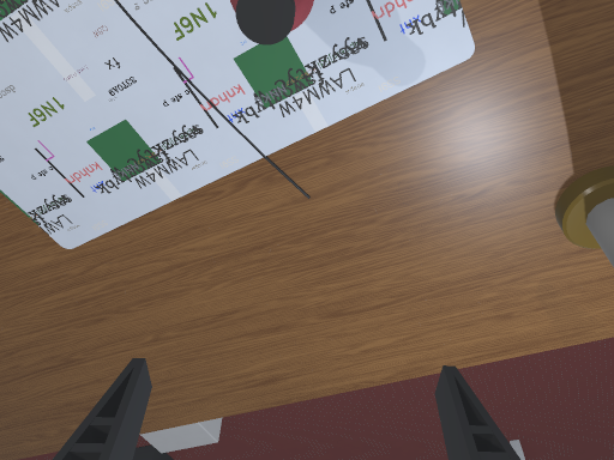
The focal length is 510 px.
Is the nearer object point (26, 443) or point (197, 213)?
point (197, 213)

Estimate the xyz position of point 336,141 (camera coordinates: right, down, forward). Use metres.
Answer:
(0.028, -0.083, 0.477)

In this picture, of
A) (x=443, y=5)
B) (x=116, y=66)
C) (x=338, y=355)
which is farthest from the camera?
(x=338, y=355)

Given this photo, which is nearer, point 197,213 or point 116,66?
point 116,66

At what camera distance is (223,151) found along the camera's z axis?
0.483 m

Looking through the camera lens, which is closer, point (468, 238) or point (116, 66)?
point (116, 66)

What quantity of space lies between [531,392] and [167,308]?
6.160ft

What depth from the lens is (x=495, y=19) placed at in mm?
404

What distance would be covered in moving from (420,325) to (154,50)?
44.0 centimetres

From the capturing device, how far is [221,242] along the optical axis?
1.834ft

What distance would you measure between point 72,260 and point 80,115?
0.193m

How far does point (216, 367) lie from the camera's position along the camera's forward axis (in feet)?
2.312

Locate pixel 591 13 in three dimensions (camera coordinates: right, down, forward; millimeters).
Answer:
(225, -171, 400)

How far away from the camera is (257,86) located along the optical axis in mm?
441

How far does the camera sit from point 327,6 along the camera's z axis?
398 millimetres

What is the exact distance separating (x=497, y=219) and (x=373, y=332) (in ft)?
0.715

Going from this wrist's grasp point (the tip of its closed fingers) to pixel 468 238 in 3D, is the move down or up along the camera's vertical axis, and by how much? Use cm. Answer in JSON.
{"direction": "up", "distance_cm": 3.0}

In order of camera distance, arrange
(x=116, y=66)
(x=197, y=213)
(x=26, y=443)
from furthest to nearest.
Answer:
(x=26, y=443) → (x=197, y=213) → (x=116, y=66)

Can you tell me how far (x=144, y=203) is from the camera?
52.3cm

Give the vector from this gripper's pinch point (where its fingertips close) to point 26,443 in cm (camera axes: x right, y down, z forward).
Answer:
(-46.6, 31.9, 71.2)

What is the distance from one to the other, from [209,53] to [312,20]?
90mm

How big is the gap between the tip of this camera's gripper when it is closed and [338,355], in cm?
56.1

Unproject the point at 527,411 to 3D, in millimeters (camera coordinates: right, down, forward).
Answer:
(931, 768, 2145)

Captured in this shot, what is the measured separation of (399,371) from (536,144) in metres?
0.370

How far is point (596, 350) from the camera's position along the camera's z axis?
6.160 feet

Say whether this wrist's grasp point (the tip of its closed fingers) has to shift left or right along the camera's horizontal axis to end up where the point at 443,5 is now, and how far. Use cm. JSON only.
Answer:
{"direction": "right", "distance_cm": 11.0}

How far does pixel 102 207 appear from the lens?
1.734 feet
